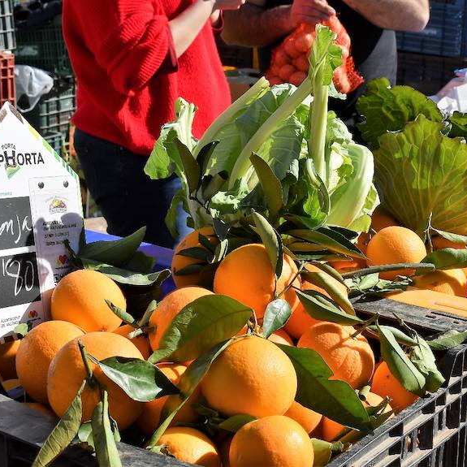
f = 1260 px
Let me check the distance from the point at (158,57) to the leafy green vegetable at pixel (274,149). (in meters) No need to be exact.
0.4

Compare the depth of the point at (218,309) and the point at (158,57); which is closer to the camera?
point at (218,309)

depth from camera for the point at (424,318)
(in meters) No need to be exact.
1.4

